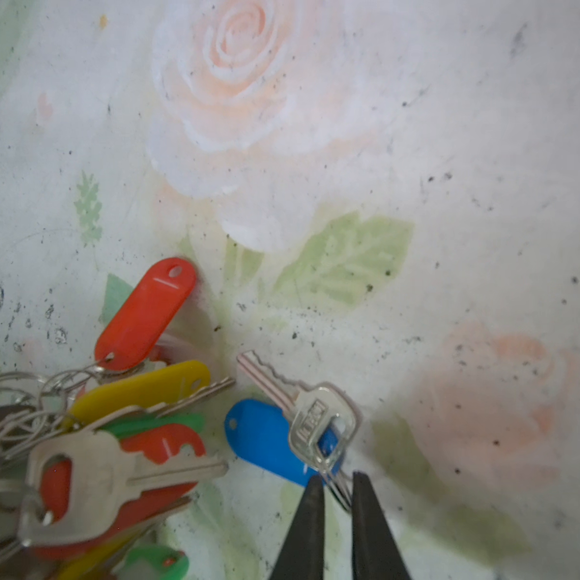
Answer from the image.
> Relative to where the silver key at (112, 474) is in the frame, is the red tag at (128, 339) up or down?
up
> Going by the photo, to move the red tag at (128, 339) to where the blue tag at (257, 426) is, would you go right or left?
right
> To reach the silver key, which way would the blue tag at (257, 426) need to slide across the image, right or left?
left
> Is the red tag at (128, 339) too wide for a 34 mm grip?
No.
